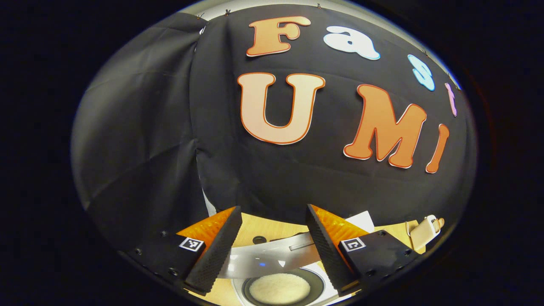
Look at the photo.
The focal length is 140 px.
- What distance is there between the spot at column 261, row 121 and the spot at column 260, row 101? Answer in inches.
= 3.0
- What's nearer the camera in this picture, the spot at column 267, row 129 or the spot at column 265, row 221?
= spot at column 267, row 129
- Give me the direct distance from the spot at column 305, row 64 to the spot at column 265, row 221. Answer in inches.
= 28.2
